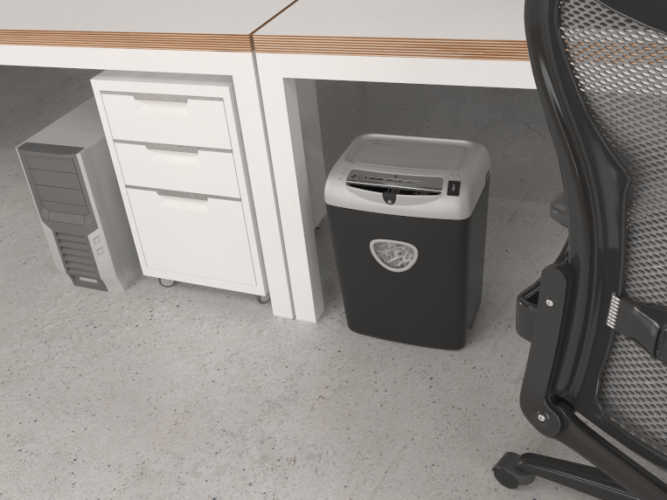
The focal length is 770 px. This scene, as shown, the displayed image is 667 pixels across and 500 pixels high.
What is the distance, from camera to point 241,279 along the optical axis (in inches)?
80.1

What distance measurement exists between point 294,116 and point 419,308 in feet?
1.74

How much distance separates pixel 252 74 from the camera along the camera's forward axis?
1.67 meters

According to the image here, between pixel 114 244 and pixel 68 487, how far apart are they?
2.40ft

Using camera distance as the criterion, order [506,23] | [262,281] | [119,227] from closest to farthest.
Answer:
[506,23] → [262,281] → [119,227]

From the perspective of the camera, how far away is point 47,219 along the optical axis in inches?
83.9

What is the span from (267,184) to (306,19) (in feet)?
1.29

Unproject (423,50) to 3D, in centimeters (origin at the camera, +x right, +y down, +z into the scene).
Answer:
(17, -39, 150)

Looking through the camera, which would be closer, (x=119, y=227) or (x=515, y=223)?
(x=119, y=227)

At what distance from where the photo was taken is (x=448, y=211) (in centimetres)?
164

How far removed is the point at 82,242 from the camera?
213 centimetres

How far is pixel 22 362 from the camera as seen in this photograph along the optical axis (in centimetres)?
200

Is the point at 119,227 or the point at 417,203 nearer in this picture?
the point at 417,203

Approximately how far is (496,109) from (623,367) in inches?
83.6

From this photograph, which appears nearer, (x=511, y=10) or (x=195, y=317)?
(x=511, y=10)

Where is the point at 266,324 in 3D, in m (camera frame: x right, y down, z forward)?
(-0.18, 0.20, 2.03)

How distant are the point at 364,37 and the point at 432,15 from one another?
172 mm

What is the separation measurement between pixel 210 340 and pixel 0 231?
3.45 feet

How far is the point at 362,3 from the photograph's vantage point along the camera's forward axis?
1.72 metres

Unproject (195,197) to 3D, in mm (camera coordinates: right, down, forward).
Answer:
(-348, -133, 1934)

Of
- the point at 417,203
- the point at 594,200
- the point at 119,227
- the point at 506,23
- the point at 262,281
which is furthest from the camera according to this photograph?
the point at 119,227

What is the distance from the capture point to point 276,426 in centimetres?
173

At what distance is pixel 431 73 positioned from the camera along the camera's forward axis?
152 cm
